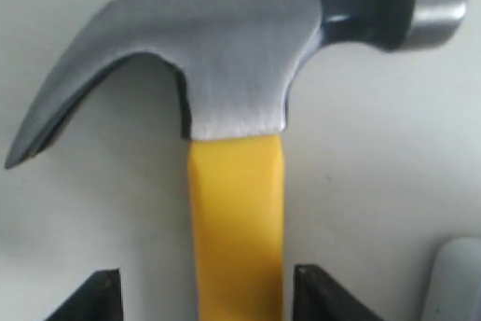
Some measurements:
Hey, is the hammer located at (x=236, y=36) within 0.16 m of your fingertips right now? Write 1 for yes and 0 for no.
1
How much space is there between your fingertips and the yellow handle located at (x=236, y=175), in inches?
1.4 in
